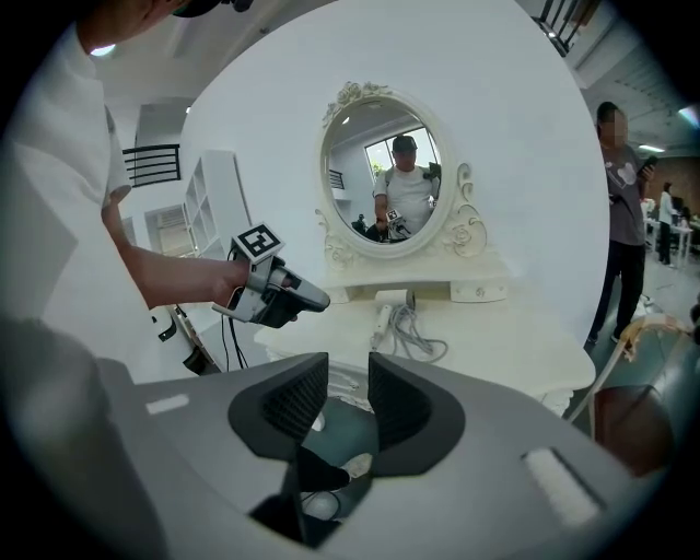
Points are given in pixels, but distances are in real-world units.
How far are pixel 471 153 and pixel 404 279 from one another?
0.485 m

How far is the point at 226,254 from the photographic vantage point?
101.0cm

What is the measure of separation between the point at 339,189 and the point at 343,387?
0.793 m

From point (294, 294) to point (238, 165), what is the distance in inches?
55.99

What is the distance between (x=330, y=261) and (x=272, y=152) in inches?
29.83

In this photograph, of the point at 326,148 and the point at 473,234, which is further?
the point at 326,148

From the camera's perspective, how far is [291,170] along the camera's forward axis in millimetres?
767

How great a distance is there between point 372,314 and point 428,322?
19.6 cm

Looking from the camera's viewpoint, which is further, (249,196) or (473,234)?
(249,196)

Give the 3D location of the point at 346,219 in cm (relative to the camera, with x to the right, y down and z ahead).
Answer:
(-1.6, -27.1, 74.4)

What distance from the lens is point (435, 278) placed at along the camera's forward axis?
500 mm

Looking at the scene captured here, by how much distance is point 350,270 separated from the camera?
787 millimetres

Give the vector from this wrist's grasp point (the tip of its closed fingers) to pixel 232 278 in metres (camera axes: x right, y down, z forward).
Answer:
(-0.174, -0.051, 0.118)

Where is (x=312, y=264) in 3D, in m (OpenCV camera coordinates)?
(-0.211, -0.075, 0.918)

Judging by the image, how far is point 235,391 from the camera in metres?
0.054

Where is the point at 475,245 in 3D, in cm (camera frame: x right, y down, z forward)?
(43.0, -10.9, 48.1)

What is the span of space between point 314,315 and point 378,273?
327 millimetres

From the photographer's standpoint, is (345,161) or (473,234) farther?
(345,161)

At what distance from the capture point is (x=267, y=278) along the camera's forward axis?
0.237 meters

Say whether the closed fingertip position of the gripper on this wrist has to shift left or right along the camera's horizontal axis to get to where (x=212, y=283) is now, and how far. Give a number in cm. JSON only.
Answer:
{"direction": "left", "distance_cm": 20.1}

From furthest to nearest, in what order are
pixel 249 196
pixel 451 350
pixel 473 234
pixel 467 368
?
pixel 249 196 → pixel 473 234 → pixel 451 350 → pixel 467 368

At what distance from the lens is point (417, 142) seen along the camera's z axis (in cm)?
48.1

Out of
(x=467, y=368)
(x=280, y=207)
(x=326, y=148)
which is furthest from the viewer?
(x=280, y=207)

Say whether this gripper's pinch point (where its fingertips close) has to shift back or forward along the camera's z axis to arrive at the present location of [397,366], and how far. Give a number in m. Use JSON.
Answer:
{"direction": "back", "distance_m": 0.021}

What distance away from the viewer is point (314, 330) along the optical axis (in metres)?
0.576

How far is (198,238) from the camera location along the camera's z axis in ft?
4.305

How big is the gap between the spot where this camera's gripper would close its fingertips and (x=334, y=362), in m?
0.348
